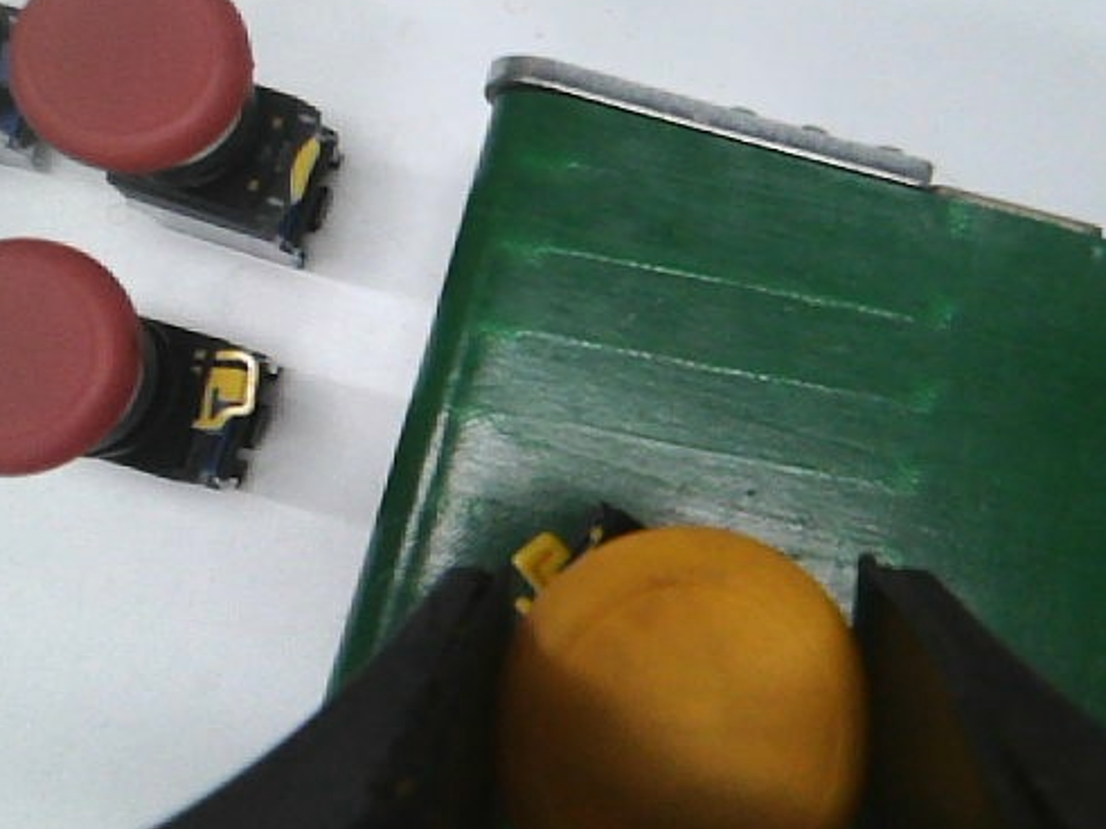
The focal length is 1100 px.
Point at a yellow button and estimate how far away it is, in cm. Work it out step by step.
Position in the image: (683, 688)
Endpoints: (501, 732), (863, 732)
Size in pixels = 863 - 501 = 362 px
True size ≈ 3.6 cm
Distance from the camera = focal length · true size / size in pixels = 1100 · 3.6 / 362 = 10.9 cm
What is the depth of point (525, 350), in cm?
18.8
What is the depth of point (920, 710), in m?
0.10
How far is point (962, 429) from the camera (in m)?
0.19
